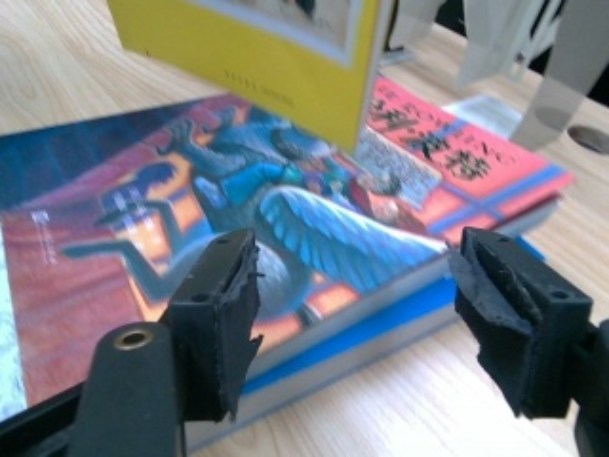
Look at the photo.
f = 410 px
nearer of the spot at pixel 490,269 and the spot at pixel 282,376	the spot at pixel 490,269
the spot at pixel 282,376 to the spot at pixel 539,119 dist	275mm
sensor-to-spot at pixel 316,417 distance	175mm
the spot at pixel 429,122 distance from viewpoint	247mm
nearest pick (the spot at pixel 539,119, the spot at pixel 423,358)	the spot at pixel 423,358
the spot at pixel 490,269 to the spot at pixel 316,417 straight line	120mm
